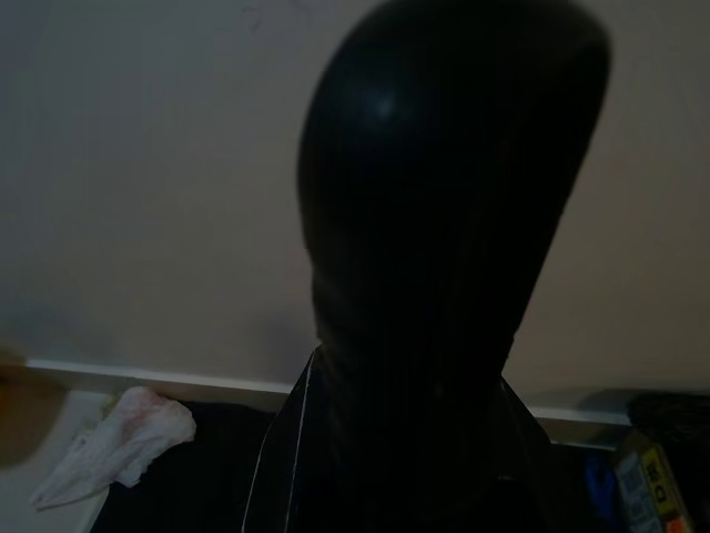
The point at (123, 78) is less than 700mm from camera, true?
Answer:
Yes.
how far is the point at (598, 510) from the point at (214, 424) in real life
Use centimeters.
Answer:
Around 62.1cm.
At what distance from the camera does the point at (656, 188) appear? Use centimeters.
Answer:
Around 37.0cm.
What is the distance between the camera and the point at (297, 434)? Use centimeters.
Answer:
Around 7.0cm.
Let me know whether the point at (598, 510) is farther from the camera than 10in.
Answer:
Yes.
